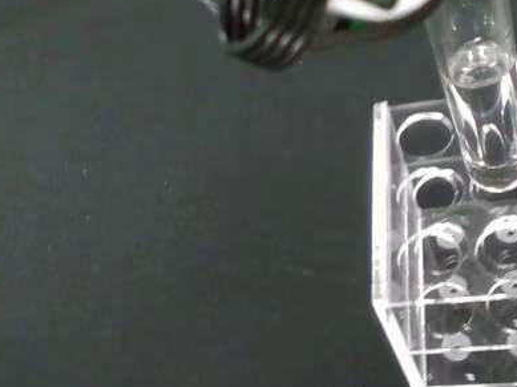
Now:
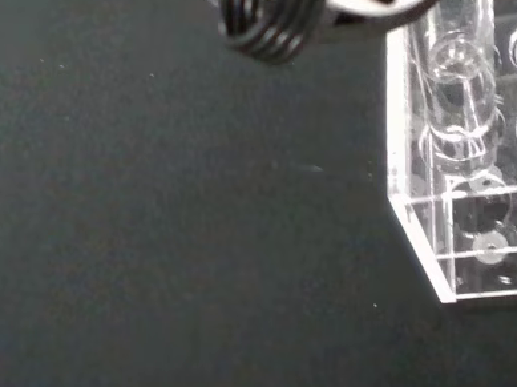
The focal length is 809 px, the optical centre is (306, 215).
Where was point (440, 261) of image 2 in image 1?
[414, 356]
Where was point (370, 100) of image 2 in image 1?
[356, 214]
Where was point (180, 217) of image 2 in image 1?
[185, 309]
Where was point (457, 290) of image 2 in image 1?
[428, 383]
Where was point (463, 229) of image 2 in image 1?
[433, 330]
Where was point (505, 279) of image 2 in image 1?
[469, 375]
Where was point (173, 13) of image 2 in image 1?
[187, 131]
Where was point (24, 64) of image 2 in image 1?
[51, 168]
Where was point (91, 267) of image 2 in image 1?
[102, 352]
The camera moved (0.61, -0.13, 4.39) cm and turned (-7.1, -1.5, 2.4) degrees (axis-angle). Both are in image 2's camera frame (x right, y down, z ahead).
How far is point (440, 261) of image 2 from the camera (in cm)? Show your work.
In image 1: (414, 356)
Lens distortion: small
With the camera's turn undone = (414, 356) rotated by (7.1, 1.5, -2.4) degrees = (438, 250)
Shift in y = 250 - 261 = -11 px
Pixels from centre = 250 - 215 = 35 px
Depth = (focal length * move down - pixels from centre * move ahead) / shift = (809 * (-0.13) - 35 * 4.39) / (-11) = (-105.17 - 153.65) / (-11) = -258.82 / (-11) = 23.5 cm
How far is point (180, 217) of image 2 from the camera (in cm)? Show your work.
In image 1: (185, 309)
Lens distortion: small
With the camera's turn undone = (185, 309) rotated by (7.1, 1.5, -2.4) degrees = (209, 213)
Shift in x = 209 - 180 = 29 px
Pixels from centre = 209 - 306 = -97 px
Depth = (focal length * move right - pixels from centre * move ahead) / shift = (809 * 0.61 - (-97) * 4.39) / 29 = (493.49 - (-425.83)) / 29 = 919.32 / 29 = 31.7 cm
